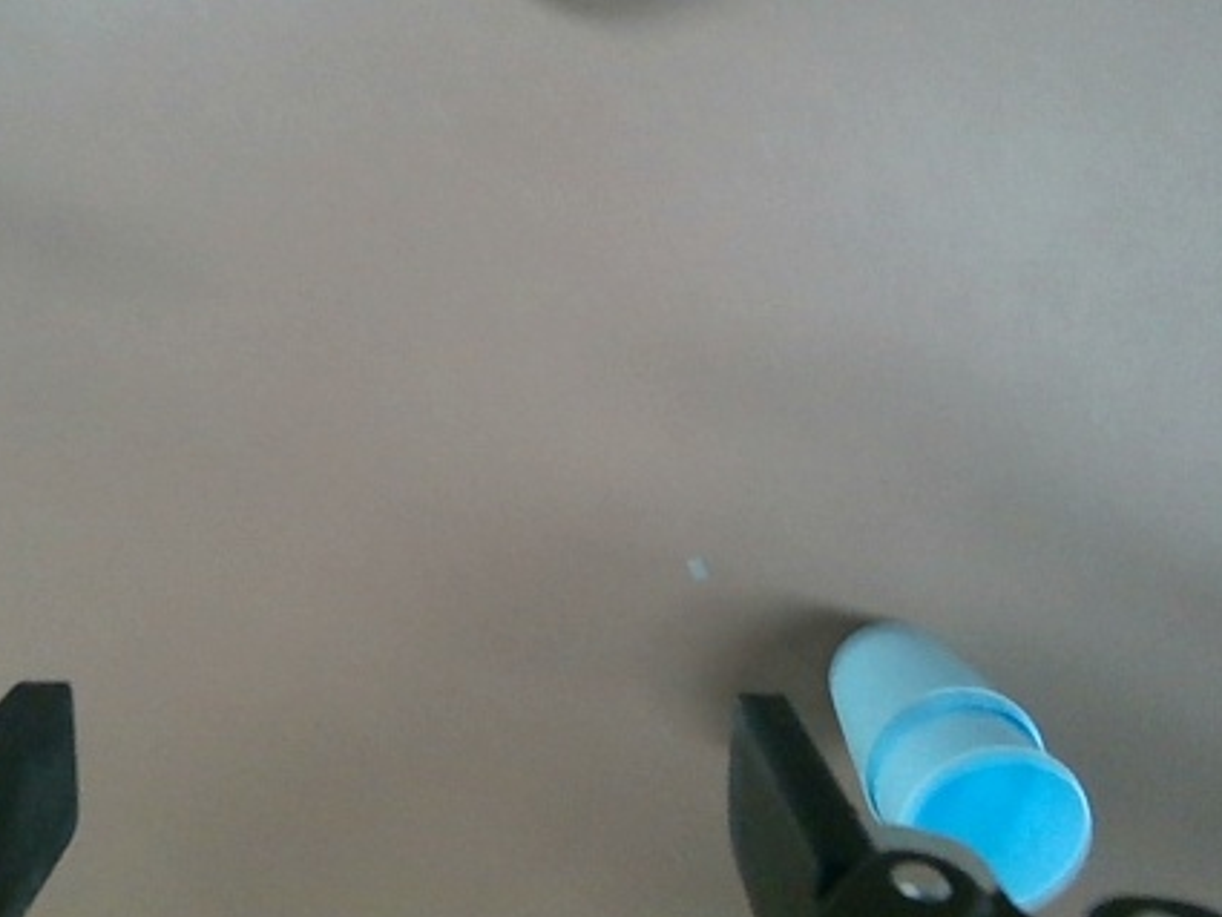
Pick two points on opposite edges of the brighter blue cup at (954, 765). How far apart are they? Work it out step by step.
Real span ≈ 13.0 cm
Edge pixels: (831, 669), (1079, 864)
Span in pixels = sqrt((1079 - 831)^2 + (864 - 669)^2) = 315 px
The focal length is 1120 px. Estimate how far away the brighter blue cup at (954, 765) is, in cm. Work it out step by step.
Distance from the camera = focal length * real span / span in pixels = 1120 * 13.0 / 315 = 46.2 cm
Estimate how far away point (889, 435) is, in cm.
52.0
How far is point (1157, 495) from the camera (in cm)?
52.6
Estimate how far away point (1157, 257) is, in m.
0.502
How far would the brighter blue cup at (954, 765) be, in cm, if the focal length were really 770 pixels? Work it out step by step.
Distance from the camera = focal length * real span / span in pixels = 770 * 13.0 / 315 = 31.8 cm
